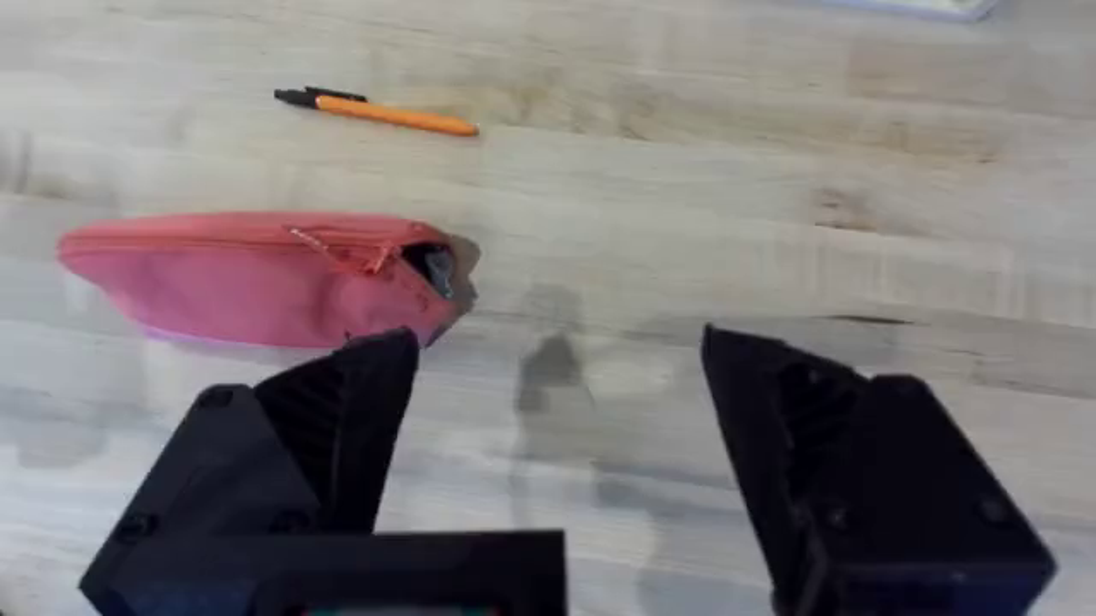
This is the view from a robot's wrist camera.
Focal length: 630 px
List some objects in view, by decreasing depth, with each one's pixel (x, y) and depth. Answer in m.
1. orange pen: [339, 103], 0.437 m
2. pink pencil case: [305, 279], 0.359 m

